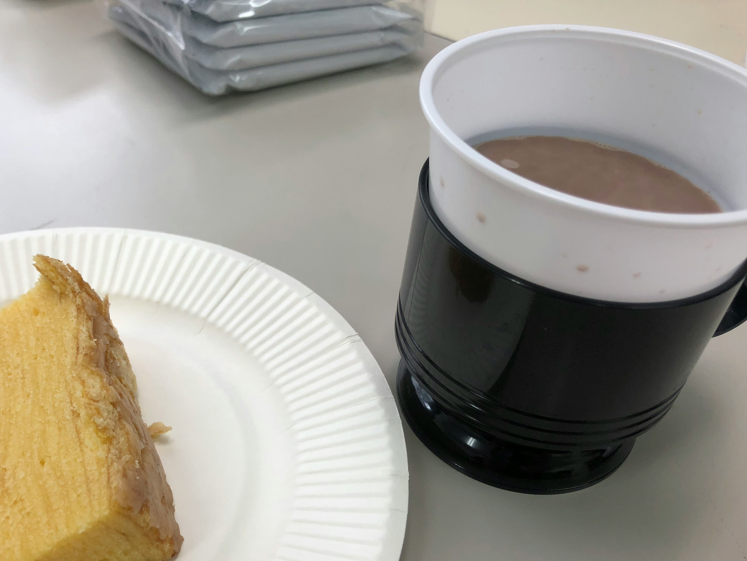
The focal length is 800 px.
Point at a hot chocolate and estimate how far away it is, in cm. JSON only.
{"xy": [598, 173], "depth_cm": 17.6}
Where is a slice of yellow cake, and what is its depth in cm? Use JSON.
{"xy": [48, 449], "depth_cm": 18.6}
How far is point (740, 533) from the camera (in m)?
0.191
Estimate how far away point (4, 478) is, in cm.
18.6
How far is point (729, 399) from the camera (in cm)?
22.1
